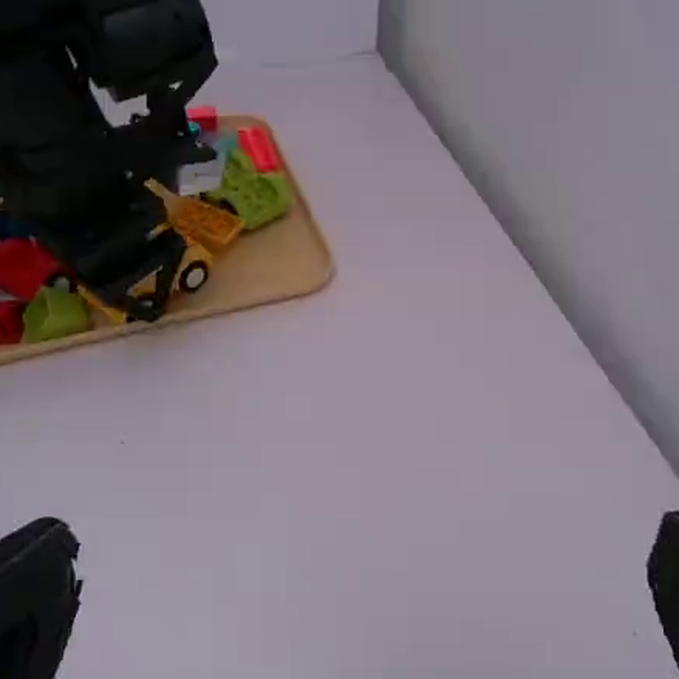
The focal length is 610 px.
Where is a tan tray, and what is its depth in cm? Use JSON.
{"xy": [279, 262], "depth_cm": 51.8}
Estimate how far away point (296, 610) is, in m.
0.34
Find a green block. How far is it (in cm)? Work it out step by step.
Position in the image: (56, 313)
Edge pixels: (23, 313), (88, 313)
Apparent size = 88 - 23 = 65 px
Actual size ≈ 4.6 cm
Distance = focal length * actual size / apparent size = 610 * 4.6 / 65 = 43.2 cm
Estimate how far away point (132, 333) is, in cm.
46.2
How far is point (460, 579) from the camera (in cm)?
35.6
